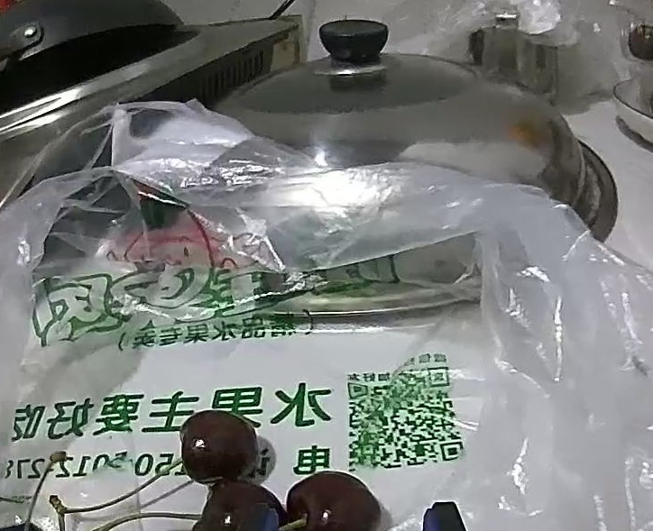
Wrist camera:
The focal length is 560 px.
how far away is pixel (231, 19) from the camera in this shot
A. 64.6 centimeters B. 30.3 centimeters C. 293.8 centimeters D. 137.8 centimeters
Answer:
A
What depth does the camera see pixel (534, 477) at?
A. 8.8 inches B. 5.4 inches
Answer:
B
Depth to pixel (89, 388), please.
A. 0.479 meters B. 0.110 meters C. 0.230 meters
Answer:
C
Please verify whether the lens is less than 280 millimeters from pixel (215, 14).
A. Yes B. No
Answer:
B
